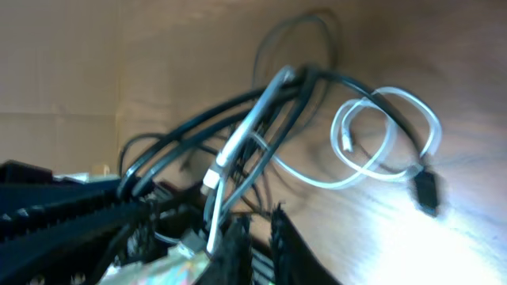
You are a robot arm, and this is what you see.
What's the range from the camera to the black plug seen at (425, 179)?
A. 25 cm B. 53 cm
A
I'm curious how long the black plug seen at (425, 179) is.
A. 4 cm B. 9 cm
A
